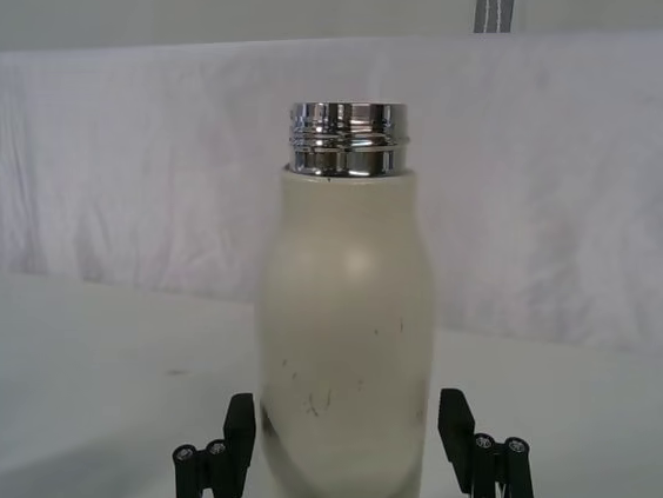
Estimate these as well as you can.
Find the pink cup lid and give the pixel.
no pink cup lid visible
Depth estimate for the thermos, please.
14.5 cm
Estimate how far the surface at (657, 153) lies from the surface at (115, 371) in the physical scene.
56.2 cm
